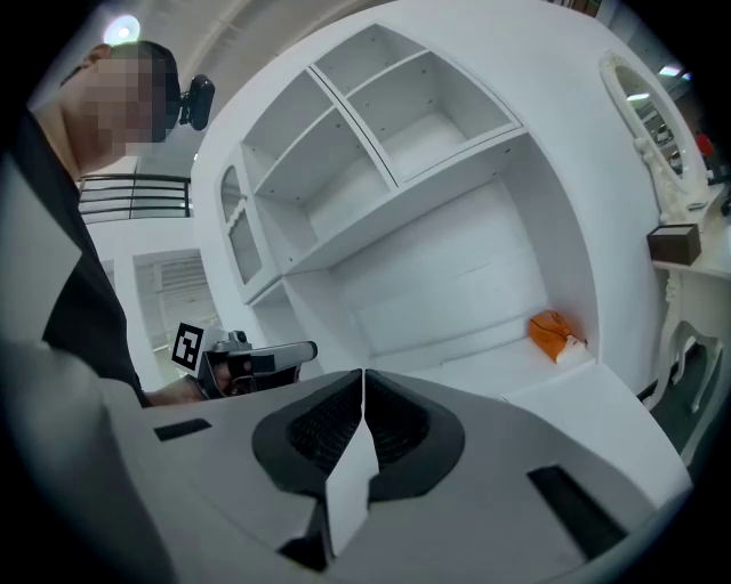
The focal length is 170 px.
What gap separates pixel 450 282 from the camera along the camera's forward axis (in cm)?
53.0

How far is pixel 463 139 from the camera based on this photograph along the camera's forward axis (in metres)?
0.402

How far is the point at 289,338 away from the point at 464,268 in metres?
0.745

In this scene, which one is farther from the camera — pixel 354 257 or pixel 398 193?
pixel 354 257

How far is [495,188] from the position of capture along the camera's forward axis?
410mm

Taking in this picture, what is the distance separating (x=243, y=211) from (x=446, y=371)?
89.4 centimetres

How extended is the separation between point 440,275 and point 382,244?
0.229 metres

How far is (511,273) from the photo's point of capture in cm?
44.0

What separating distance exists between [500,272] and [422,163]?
430 mm

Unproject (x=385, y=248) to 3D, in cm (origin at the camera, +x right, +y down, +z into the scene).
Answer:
(6.7, -14.8, 60.2)

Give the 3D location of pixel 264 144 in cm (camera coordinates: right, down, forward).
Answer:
(-45.1, -64.3, 55.9)

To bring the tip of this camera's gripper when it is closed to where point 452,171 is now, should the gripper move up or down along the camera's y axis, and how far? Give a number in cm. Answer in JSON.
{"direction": "up", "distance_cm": 29.0}

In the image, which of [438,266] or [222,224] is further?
[222,224]

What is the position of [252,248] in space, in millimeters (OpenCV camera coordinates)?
(-402, -147, 538)

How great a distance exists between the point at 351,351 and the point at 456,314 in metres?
0.397

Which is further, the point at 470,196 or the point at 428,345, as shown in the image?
the point at 428,345

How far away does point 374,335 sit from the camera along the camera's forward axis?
0.689 m

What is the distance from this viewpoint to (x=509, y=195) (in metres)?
0.388

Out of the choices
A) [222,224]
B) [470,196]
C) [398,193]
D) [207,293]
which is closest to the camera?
[398,193]

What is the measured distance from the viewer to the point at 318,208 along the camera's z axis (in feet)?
2.223

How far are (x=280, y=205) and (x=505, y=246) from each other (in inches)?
31.08

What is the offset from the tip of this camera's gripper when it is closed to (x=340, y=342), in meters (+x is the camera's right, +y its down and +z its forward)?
(-0.085, 0.137, 0.490)

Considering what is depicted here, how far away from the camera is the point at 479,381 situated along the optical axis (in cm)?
38.4

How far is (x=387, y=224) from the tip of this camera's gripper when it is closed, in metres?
0.441

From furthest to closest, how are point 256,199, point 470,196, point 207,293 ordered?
point 207,293 > point 256,199 > point 470,196

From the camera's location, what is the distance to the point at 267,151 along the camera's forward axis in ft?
1.977

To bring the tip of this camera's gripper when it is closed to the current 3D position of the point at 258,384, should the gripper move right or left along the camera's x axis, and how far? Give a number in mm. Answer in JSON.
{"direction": "left", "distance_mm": 139}
